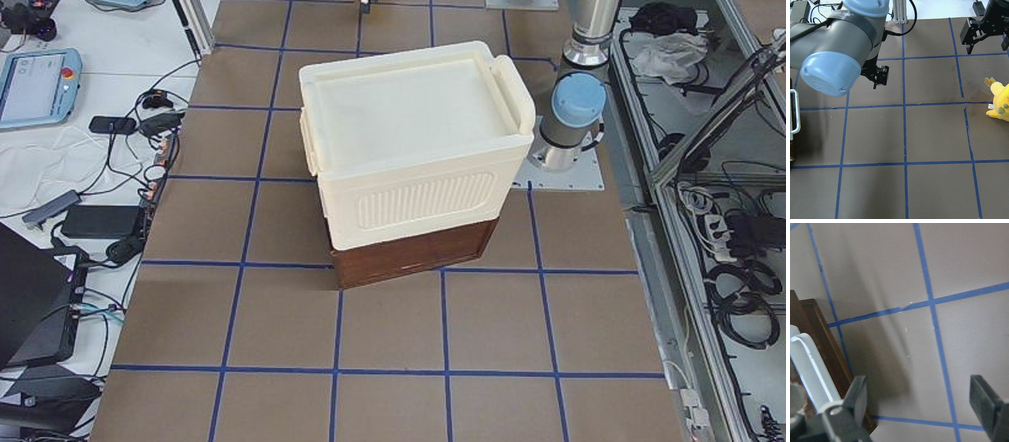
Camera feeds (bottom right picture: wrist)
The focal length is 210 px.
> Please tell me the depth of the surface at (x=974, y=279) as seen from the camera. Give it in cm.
30.7 cm
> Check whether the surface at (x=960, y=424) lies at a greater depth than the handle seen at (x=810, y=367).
Yes
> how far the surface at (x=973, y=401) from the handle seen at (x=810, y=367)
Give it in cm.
24.8 cm
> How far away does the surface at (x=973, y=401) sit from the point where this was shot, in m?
0.145 m
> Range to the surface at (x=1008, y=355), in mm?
314 mm
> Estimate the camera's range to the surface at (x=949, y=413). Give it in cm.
39.9 cm
